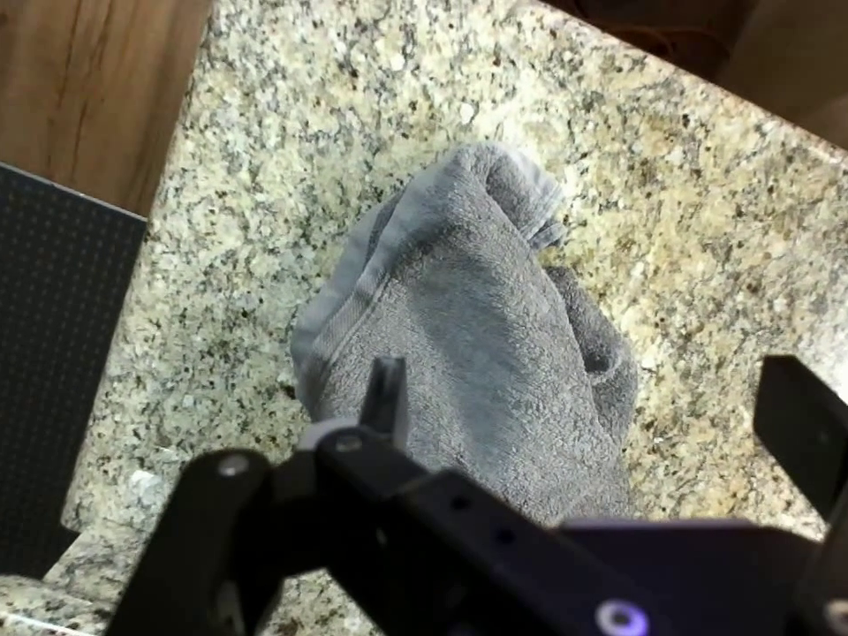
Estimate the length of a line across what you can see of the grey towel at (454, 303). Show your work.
Actual size ≈ 22.2 cm
Endpoints: (343, 253), (635, 386)
Apparent size = √((635 − 343)² + (386 − 253)²) = 321 px
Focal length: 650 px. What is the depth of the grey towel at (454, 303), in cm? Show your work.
Depth = focal length × actual size ÷ apparent size = 650 × 22.2 ÷ 321 = 45.0 cm
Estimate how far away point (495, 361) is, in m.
0.397
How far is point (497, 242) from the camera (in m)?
0.394
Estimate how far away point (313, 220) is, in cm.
45.0
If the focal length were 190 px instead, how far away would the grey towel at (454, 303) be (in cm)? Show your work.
Depth = focal length × actual size ÷ apparent size = 190 × 22.2 ÷ 321 = 13.1 cm
